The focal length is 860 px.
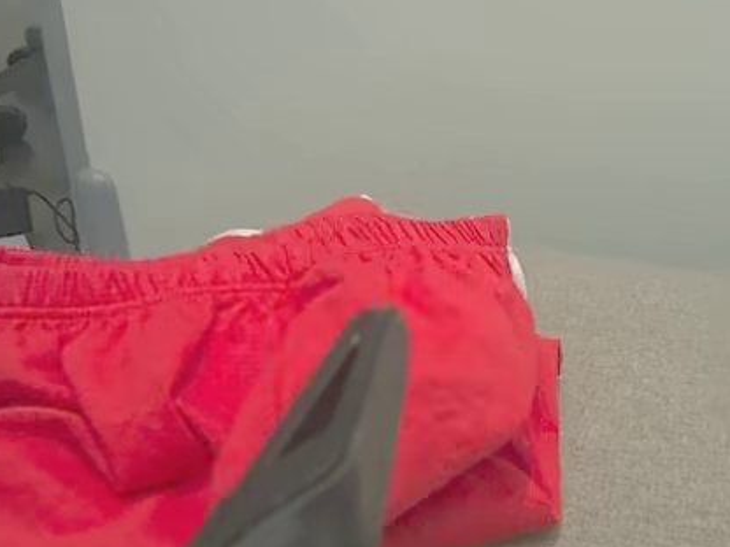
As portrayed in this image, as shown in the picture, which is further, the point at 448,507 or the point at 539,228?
the point at 539,228

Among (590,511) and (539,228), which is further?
(539,228)

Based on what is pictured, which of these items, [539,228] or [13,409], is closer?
[13,409]

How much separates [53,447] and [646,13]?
22.40 inches

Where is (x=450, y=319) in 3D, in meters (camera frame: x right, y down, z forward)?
(0.025, 0.014, 0.254)

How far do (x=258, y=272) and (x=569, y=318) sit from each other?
0.171 metres

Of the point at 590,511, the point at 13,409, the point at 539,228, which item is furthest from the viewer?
the point at 539,228

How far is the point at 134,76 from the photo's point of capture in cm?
86.1

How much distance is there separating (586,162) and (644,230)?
0.081 meters

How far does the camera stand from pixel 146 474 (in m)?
0.236

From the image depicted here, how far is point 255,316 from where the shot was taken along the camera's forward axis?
26.4 cm

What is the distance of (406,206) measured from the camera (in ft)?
2.648

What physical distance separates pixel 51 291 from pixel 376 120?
543 mm

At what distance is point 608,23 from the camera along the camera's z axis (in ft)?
2.208

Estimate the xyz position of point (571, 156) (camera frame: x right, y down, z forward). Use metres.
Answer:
(0.177, -0.101, 0.732)

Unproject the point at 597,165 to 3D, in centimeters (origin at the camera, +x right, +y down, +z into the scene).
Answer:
(19.9, -9.4, 72.6)

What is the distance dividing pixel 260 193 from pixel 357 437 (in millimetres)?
790

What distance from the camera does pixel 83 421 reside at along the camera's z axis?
24.5 centimetres

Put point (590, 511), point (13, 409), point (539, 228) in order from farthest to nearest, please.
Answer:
point (539, 228)
point (590, 511)
point (13, 409)

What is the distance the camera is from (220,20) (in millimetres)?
803

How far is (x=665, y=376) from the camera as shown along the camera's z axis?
34.2 cm

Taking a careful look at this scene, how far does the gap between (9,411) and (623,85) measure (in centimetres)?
56.5

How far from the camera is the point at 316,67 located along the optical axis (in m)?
0.787
